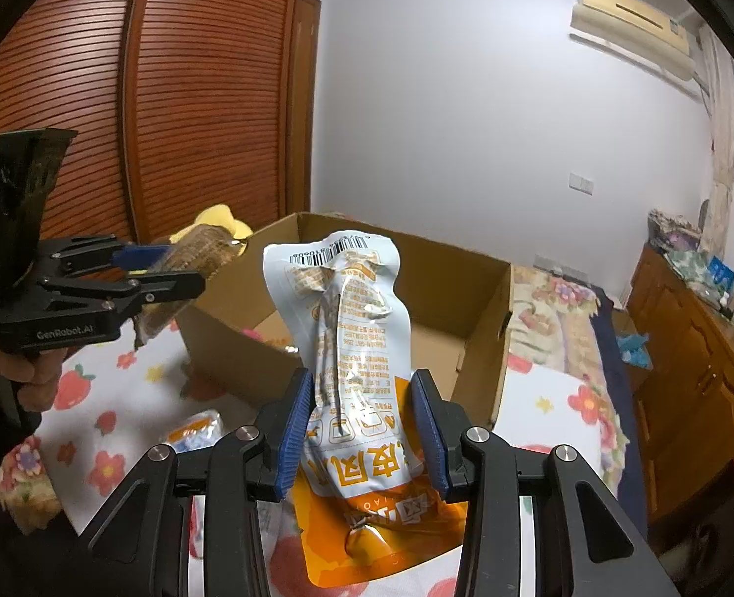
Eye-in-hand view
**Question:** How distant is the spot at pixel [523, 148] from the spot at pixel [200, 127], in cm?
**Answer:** 172.4 centimetres.

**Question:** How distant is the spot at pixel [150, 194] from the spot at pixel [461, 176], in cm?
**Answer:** 174.1 centimetres.

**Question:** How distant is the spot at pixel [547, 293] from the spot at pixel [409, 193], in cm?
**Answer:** 126.2 centimetres.

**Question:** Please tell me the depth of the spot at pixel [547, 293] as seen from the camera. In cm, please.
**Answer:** 108.1 centimetres.

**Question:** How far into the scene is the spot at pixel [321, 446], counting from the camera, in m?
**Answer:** 0.097 metres.

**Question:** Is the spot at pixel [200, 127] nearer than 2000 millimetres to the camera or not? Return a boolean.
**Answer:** True

